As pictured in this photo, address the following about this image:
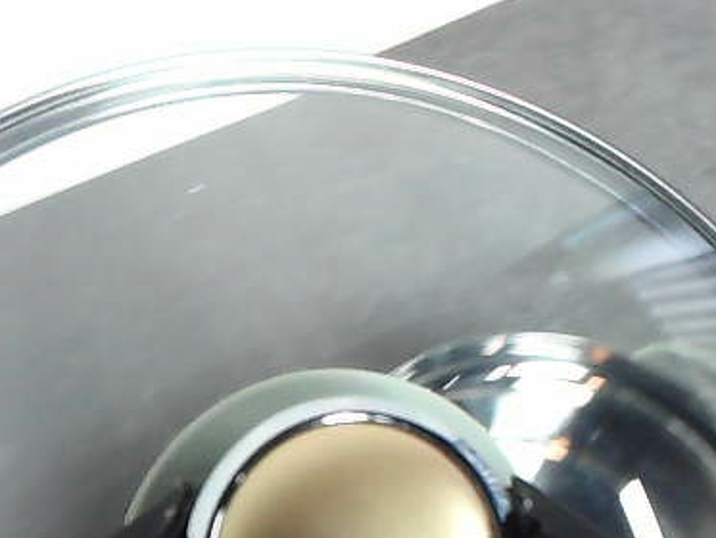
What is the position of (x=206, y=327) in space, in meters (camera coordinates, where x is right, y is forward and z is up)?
(-0.108, 0.619, -0.042)

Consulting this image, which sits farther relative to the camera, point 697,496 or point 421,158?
point 421,158

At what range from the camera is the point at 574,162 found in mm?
239

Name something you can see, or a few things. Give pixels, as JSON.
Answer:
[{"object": "lid", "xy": [302, 371]}]

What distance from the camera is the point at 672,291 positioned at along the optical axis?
8.61 inches

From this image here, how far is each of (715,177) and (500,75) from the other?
200 mm

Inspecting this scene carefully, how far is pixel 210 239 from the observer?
2.190 feet

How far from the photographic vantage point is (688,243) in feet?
0.694

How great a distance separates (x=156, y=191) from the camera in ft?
2.286

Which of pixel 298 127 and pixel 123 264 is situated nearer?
pixel 123 264

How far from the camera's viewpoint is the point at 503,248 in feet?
2.171

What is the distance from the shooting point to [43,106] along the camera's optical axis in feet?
0.767

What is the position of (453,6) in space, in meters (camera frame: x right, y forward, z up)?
(0.087, 0.817, 0.238)

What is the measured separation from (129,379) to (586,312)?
12.29 inches

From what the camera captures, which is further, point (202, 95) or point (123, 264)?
point (123, 264)

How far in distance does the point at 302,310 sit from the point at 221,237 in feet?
0.308

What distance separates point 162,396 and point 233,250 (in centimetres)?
13.1

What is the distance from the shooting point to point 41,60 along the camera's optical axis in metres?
0.617
